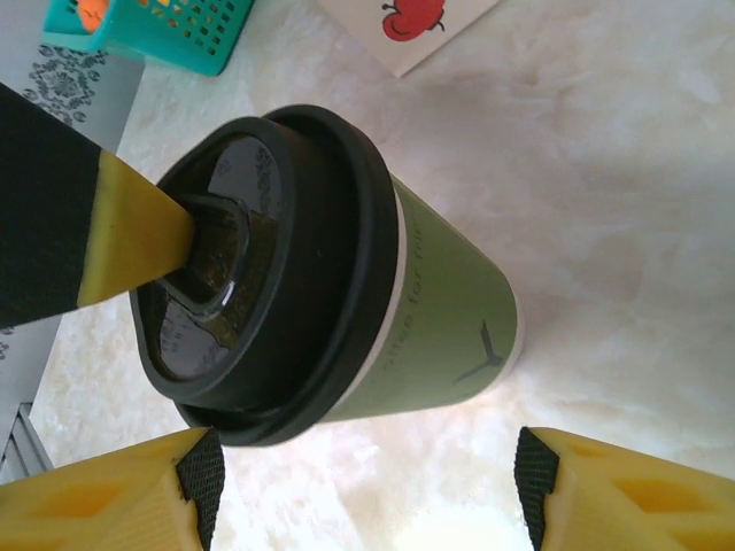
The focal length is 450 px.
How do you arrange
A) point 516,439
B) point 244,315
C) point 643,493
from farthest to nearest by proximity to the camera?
point 516,439
point 244,315
point 643,493

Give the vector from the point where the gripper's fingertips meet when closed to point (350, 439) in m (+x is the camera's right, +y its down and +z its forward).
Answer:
(-0.009, 0.043, 0.129)

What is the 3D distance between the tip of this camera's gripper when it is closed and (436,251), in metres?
0.050

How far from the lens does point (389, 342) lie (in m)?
0.099

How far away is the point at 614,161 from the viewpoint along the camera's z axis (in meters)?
0.170

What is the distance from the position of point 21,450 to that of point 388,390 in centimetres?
64.8

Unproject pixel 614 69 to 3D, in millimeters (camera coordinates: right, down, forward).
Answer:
(99, -84, 178)

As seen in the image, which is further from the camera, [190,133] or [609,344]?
[190,133]

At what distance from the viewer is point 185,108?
46.8cm

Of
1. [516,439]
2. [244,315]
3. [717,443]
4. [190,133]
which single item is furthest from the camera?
[190,133]

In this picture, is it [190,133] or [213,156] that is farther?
[190,133]

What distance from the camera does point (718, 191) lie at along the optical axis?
146 mm

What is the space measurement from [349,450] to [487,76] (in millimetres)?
195

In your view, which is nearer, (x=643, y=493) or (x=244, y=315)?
(x=643, y=493)

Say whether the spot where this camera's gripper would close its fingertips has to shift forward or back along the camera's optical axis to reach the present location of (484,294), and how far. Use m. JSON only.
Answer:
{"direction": "forward", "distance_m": 0.047}

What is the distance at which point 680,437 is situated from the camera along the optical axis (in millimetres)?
138

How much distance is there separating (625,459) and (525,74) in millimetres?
183

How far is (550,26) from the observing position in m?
0.202

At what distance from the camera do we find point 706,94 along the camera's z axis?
0.155 meters

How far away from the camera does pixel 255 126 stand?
105 mm

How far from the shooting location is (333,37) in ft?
1.036

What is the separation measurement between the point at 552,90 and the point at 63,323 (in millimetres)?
610

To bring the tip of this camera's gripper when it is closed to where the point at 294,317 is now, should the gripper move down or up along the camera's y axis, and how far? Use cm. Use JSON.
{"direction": "up", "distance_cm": 2.8}

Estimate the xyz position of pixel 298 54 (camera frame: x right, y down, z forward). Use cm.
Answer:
(-5.3, -17.2, 34.3)

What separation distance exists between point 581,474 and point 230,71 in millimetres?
443

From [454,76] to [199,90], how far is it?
323mm

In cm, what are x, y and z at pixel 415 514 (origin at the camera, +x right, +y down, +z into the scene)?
(2.0, 9.9, 19.0)
